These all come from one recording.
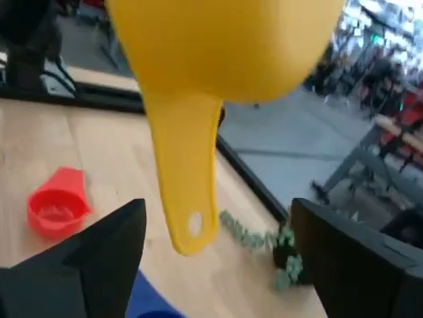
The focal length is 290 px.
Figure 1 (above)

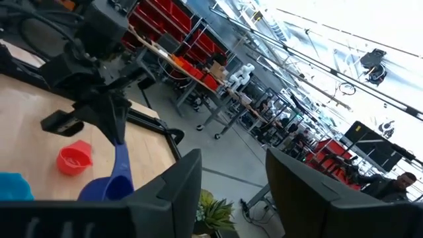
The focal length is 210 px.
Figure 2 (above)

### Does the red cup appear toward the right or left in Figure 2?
Left.

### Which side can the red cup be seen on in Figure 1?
Left.

